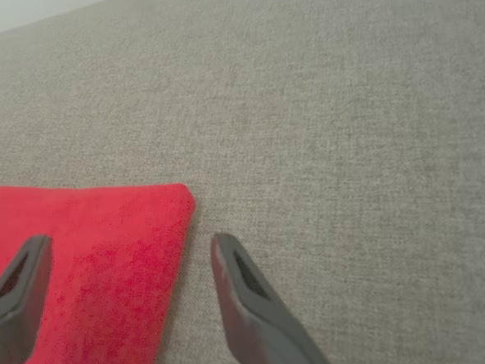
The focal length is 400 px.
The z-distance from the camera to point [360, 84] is 157 mm.
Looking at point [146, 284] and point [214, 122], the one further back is point [214, 122].
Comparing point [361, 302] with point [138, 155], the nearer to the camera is point [361, 302].
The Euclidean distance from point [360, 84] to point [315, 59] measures 24 mm.
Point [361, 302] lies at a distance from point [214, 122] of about 86 mm.
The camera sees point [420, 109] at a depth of 143 mm.
